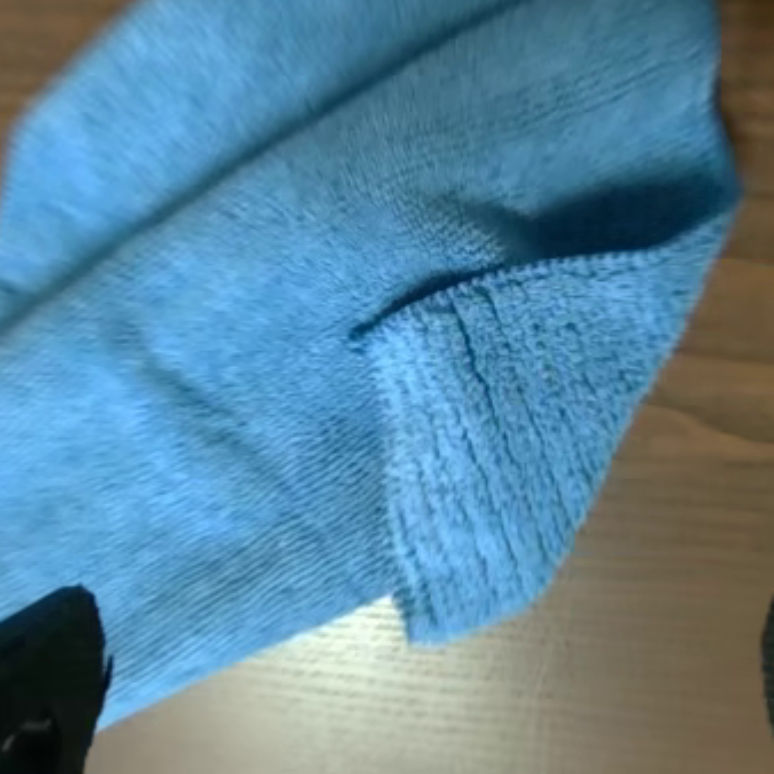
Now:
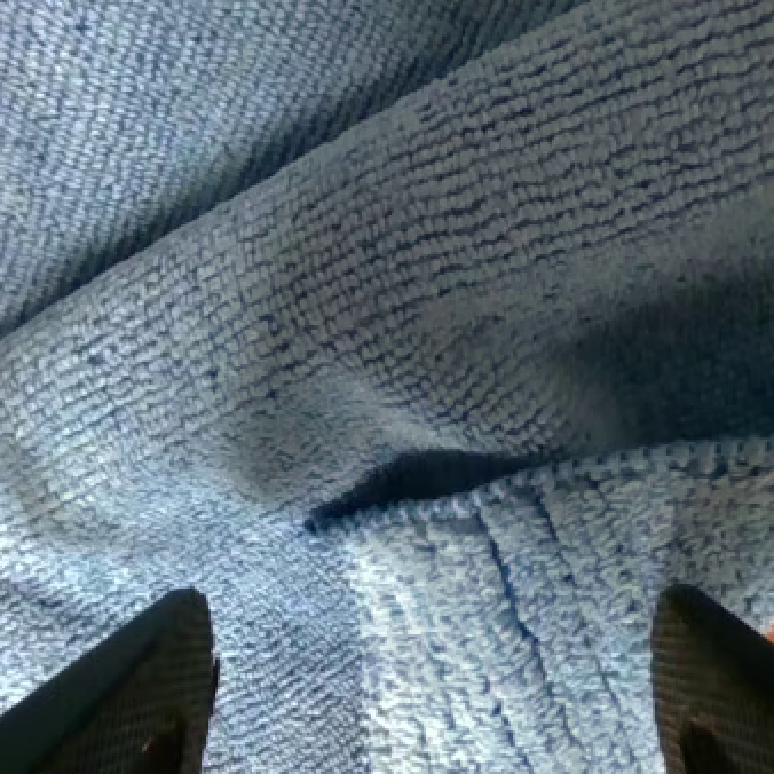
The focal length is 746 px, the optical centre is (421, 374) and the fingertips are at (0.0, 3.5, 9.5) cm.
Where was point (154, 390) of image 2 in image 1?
[265, 232]
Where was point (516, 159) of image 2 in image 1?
[468, 93]
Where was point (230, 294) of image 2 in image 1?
[313, 171]
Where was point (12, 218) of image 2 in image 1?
[179, 144]
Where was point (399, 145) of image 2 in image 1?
[405, 89]
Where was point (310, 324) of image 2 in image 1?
[357, 183]
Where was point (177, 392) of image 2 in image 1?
[279, 232]
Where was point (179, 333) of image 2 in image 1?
[282, 196]
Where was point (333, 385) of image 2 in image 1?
[368, 222]
